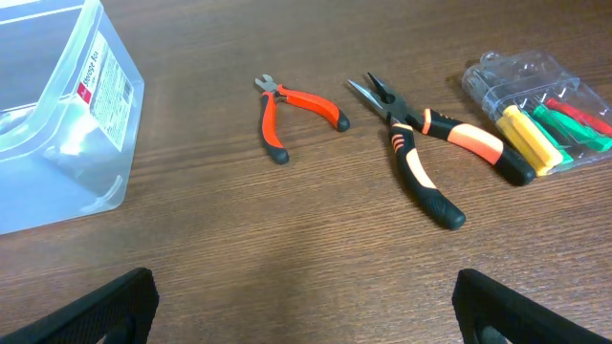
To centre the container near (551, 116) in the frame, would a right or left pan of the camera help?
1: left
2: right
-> 2
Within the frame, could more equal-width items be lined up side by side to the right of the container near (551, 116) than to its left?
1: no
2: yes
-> 1
